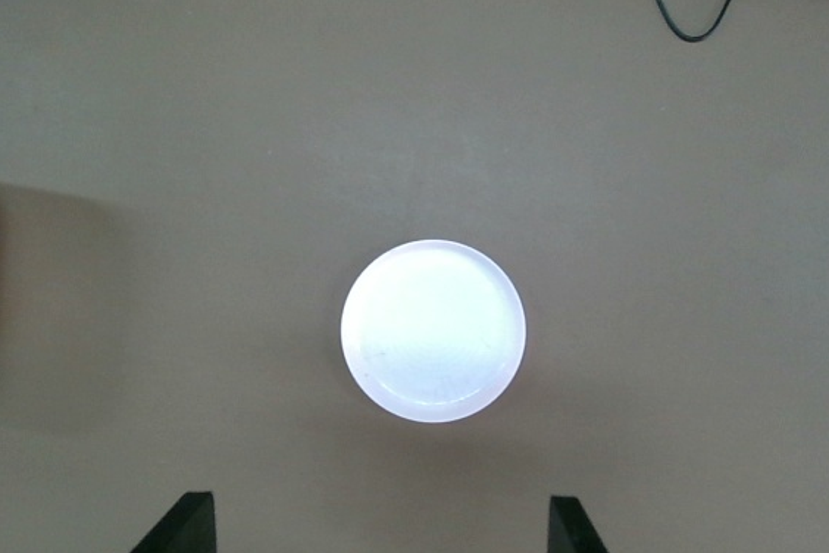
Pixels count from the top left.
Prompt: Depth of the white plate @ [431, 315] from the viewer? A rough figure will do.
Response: 59 cm.

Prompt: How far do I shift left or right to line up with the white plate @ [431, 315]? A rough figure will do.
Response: Right: 2 cm.

